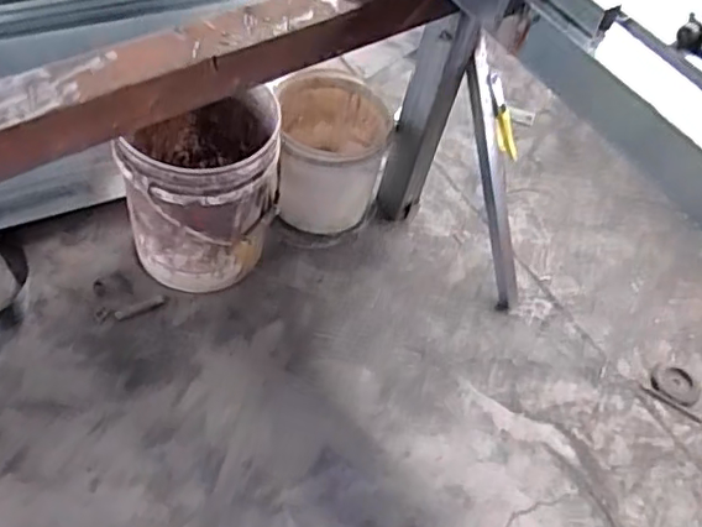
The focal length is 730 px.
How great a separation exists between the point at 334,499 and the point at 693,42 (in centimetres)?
89.5

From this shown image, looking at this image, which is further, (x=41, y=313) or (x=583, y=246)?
(x=583, y=246)

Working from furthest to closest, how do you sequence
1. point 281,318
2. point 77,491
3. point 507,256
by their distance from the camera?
1. point 507,256
2. point 281,318
3. point 77,491

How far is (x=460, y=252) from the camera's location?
164.8 centimetres

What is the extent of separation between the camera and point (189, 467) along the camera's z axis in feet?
4.201

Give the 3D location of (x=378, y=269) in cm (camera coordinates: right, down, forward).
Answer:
(6.1, 1.2, 160.3)

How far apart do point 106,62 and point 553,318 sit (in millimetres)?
1064

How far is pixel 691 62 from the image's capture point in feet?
3.082

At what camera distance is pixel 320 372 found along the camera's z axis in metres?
1.424

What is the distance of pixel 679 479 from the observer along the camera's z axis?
137.4cm

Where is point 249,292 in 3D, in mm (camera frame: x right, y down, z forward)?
(-215, 61, 1518)

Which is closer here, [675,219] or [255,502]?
[255,502]

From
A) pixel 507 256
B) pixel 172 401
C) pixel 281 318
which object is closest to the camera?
pixel 172 401

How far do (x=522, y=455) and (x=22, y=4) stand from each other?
5.213 feet

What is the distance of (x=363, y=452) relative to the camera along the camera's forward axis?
1.332 metres

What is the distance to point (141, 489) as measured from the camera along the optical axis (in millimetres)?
1244

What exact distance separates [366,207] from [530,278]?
400mm

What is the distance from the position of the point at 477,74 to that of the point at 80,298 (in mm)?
904

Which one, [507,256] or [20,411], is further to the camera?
[507,256]

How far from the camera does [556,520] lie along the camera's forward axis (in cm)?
130.4

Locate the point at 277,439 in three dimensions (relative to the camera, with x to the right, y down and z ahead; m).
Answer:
(-0.135, 0.324, 1.327)

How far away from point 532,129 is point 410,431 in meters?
0.969

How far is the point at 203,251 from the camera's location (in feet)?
4.566
